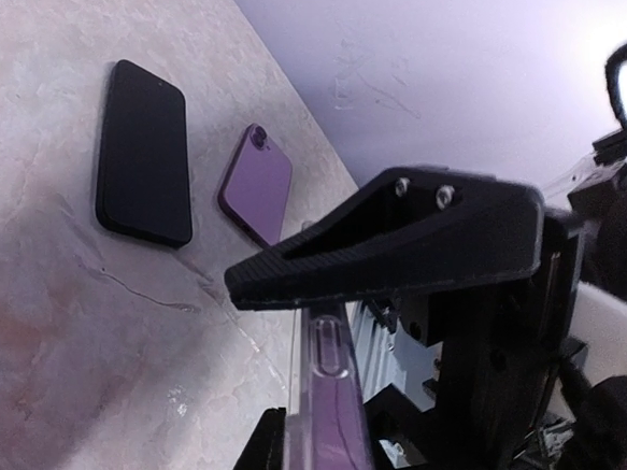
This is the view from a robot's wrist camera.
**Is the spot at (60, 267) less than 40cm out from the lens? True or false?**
True

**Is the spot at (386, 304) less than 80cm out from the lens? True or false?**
True

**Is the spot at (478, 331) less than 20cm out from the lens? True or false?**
True

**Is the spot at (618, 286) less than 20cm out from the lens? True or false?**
True

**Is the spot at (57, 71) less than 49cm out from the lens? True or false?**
True

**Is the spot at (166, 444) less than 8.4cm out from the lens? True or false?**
False

